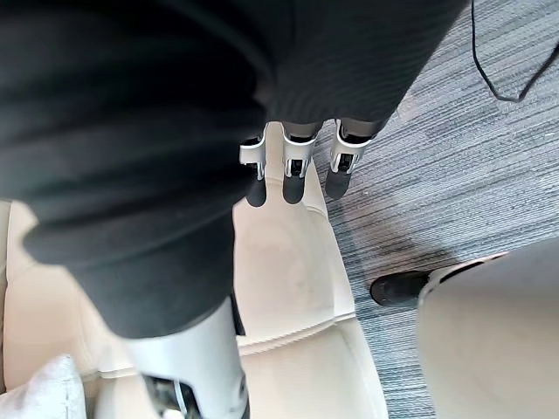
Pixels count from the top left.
What is the depth value of the spot at [373, 194]? Use mm. Reply in plain English.
It's about 595 millimetres away.
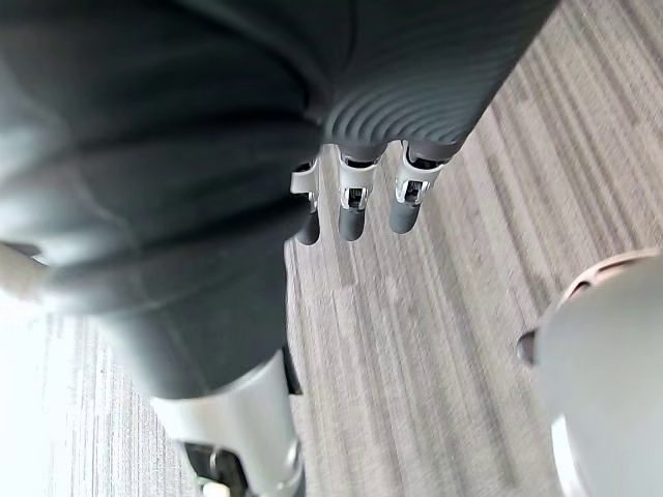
What is the depth value of the spot at [432, 442]? Use mm. Reply in plain English.
It's about 562 millimetres away.
